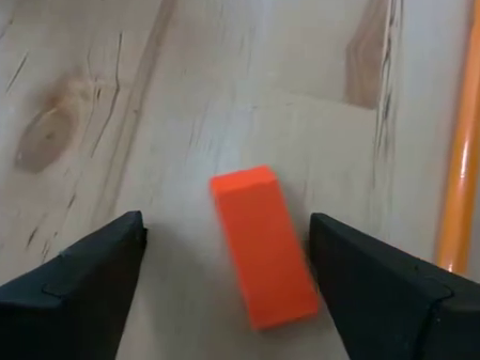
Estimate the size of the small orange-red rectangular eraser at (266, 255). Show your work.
True size: about 4.1 cm
Edge pixels: (240, 171), (288, 323)
Apparent size = sqrt((288 - 240)^2 + (323 - 171)^2) = 159 px
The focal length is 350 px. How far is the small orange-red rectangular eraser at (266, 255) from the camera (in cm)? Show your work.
Depth = focal length * true size / apparent size = 350 * 4.1 / 159 = 9.0 cm
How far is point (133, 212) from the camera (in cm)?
10.3
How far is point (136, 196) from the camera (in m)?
0.102
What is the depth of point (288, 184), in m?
0.106
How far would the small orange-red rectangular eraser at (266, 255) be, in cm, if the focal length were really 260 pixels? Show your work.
Depth = focal length * true size / apparent size = 260 * 4.1 / 159 = 6.7 cm
